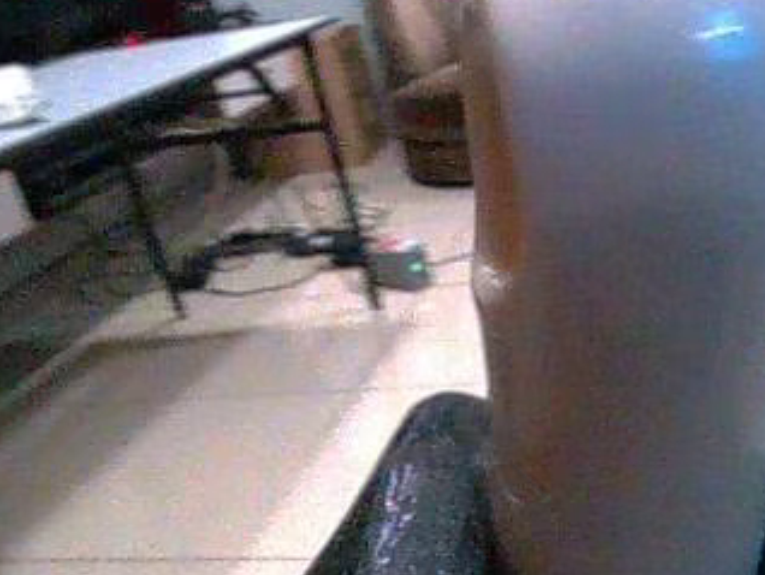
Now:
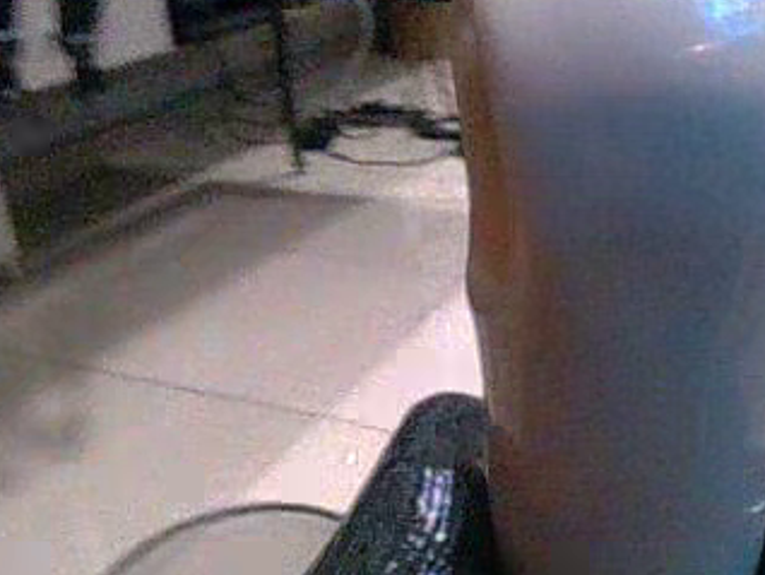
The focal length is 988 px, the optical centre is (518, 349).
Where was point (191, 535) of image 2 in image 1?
out of view
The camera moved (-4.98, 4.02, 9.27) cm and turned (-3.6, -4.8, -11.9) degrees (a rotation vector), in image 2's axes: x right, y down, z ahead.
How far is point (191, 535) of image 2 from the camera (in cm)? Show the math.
Match in image 1: out of view, so can't triangulate
Depth: about 79.2 cm
